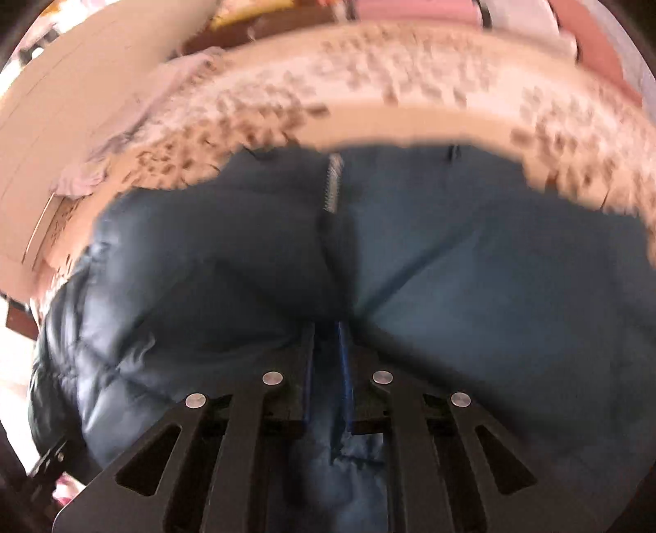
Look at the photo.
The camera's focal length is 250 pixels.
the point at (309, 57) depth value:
351 mm
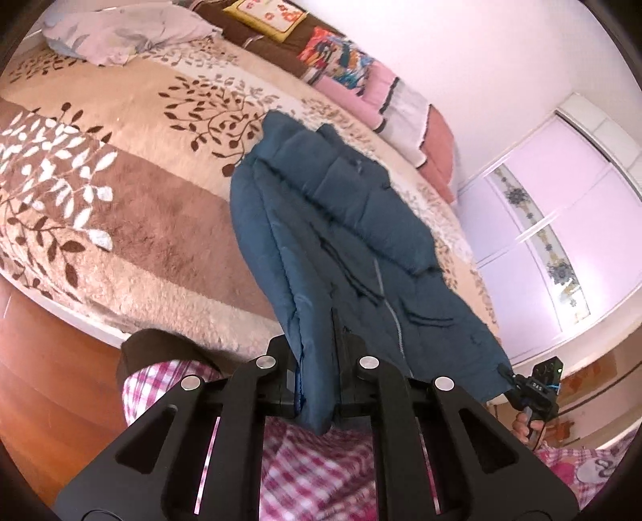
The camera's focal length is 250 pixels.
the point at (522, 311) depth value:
1258 mm
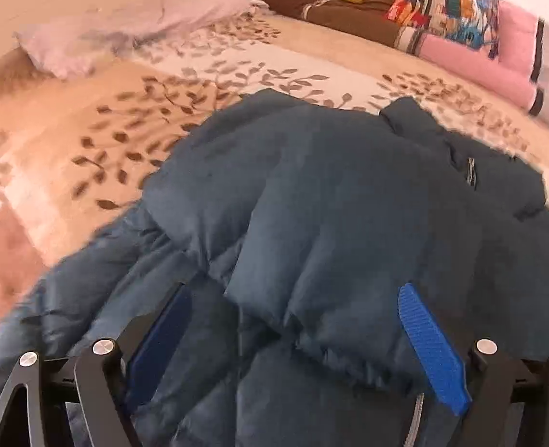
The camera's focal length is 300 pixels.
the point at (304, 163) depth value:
169 mm
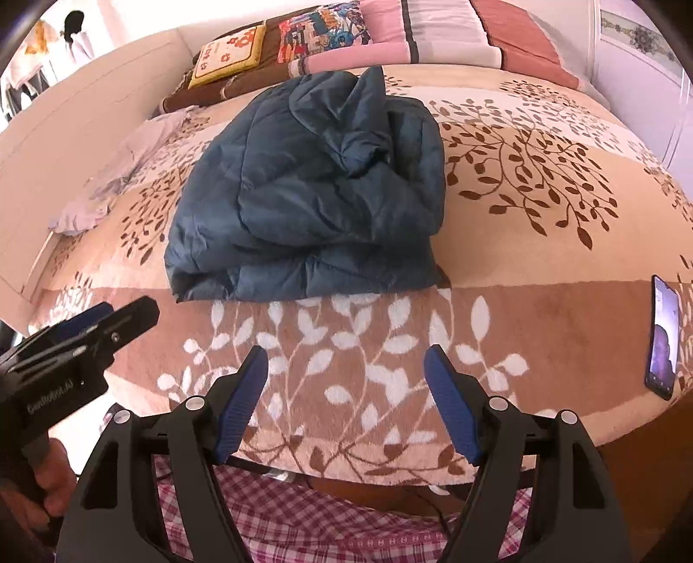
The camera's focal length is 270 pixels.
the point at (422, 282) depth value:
200 mm
